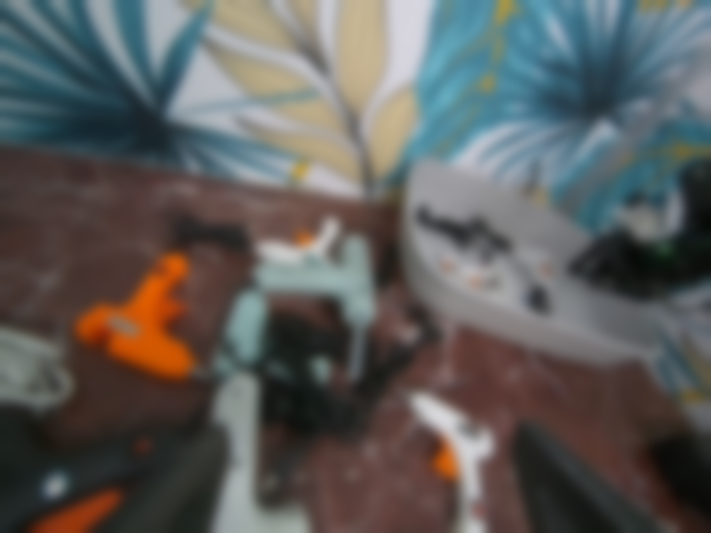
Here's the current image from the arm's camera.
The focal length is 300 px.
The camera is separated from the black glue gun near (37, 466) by 8.1 inches.
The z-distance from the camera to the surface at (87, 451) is 8.6 inches.
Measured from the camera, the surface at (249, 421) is 10.0 inches away.
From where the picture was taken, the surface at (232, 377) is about 10.6 inches away.
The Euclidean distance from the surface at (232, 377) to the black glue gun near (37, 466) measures 4.8 inches.
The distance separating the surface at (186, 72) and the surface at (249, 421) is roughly 16.3 inches.
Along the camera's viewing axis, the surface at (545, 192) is 29.0 inches out.
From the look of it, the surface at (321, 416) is 10.4 inches from the camera.
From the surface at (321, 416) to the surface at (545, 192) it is 30.0 inches.
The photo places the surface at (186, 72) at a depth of 16.0 inches.
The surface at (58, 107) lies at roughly 16.0 inches from the camera.
